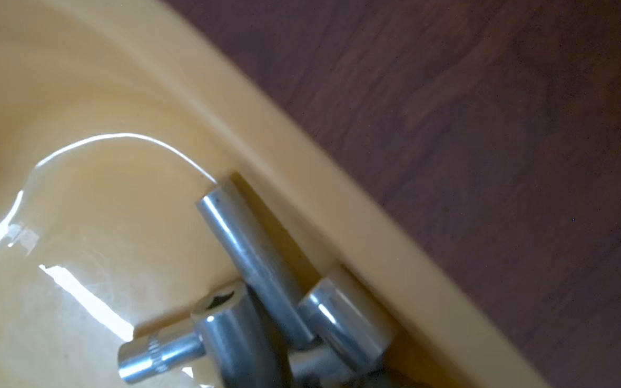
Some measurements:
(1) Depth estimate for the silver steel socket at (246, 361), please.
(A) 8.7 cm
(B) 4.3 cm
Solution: A
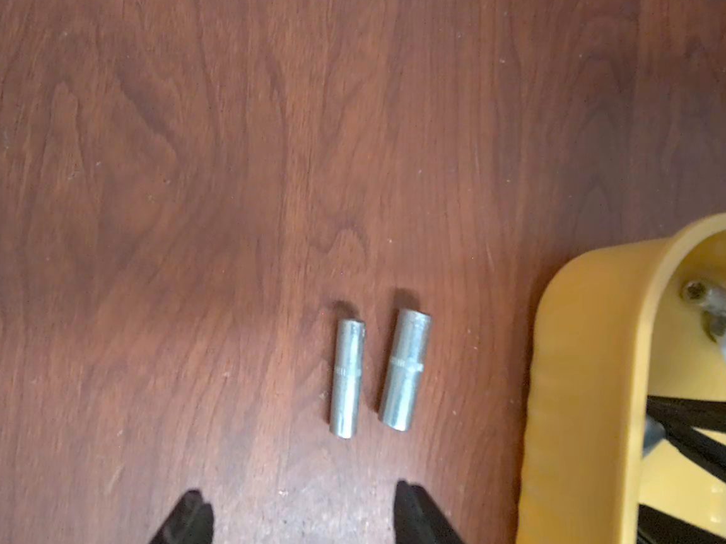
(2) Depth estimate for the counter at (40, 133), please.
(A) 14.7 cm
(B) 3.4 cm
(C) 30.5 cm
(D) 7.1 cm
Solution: A
